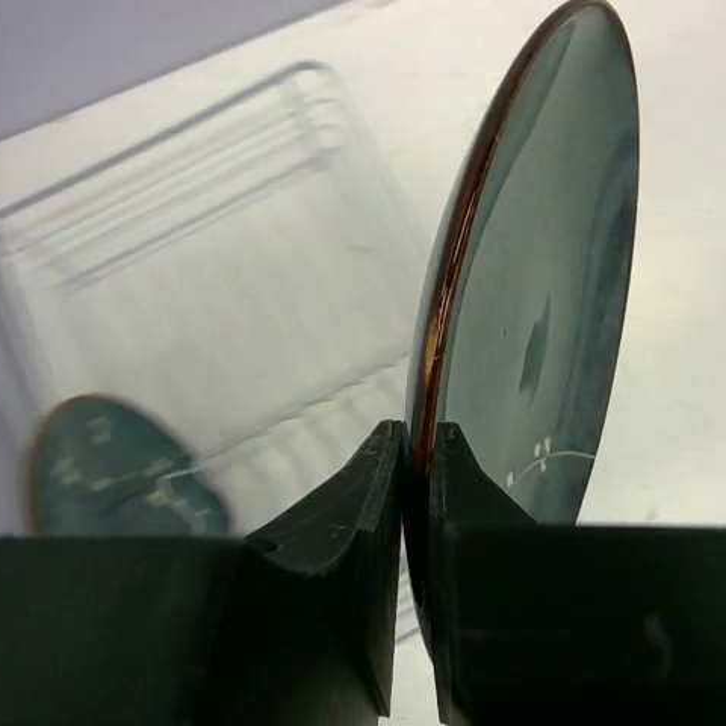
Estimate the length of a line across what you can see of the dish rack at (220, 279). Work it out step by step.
Real span ≈ 39.7 cm
Edge pixels: (9, 424), (418, 226)
Span in pixels = √((418 - 9)² + (424 - 226)²) = 454 px
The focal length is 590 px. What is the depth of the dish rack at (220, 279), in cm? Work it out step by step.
Distance = focal length × real span / span in pixels = 590 × 39.7 / 454 = 51.6 cm
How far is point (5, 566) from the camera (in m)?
0.034
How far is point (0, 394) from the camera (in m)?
0.506
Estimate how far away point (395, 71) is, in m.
0.558
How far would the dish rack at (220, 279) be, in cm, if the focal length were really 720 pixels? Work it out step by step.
Distance = focal length × real span / span in pixels = 720 × 39.7 / 454 = 63.0 cm
